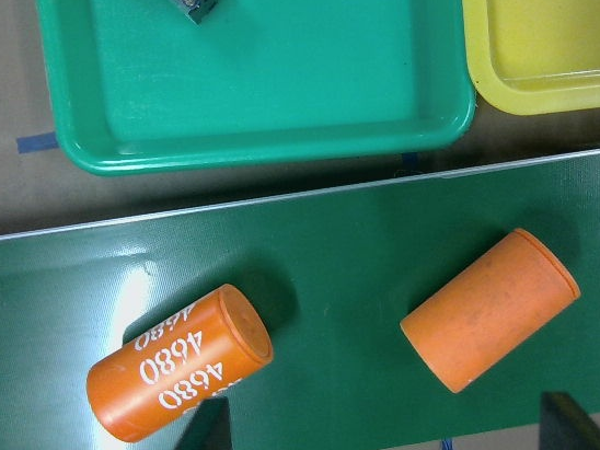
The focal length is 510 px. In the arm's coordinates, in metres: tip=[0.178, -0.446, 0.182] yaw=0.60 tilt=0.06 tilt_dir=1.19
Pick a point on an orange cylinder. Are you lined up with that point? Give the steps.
Orange cylinder: at (214, 343)
Where the gripper would land: (354, 310)
Gap right in the image ≈ -0.070 m
Gap up in the image ≈ -0.004 m
Image right, in the arm's axes = (cos(yaw), sin(yaw)) = (cos(0.60), sin(0.60)) = (0.825, 0.565)
Image up, in the arm's axes = (-sin(yaw), cos(yaw)) = (-0.565, 0.825)
Move = gap right × image right + gap up × image up = -0.070 × (0.825, 0.565) + (-0.004) × (-0.565, 0.825) = (-0.055, -0.043) m
Target = tip + move = (0.178, -0.446) + (-0.055, -0.043) = (0.123, -0.489) m
Length of the move = √((-0.055)² + (-0.043)²) = 0.070 m
Lined up (within 0.02 m)? 0.070 ≥ 0.02, so no
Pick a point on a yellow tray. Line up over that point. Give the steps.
Yellow tray: at (584, 33)
Where the gripper would land: (354, 310)
Gap right in the image ≈ 0.159 m
Gap up in the image ≈ 0.165 m
Image right, in the arm's axes = (cos(yaw), sin(yaw)) = (cos(0.60), sin(0.60)) = (0.825, 0.565)
Image up, in the arm's axes = (-sin(yaw), cos(yaw)) = (-0.565, 0.825)
Move = gap right × image right + gap up × image up = 0.159 × (0.825, 0.565) + 0.165 × (-0.565, 0.825) = (0.038, 0.226) m
Target = tip + move = (0.178, -0.446) + (0.038, 0.226) = (0.216, -0.220) m
Length of the move = √(0.038² + 0.226²) = 0.229 m
Lined up before the move (within 0.02 m)? 0.229 ≥ 0.02, so no
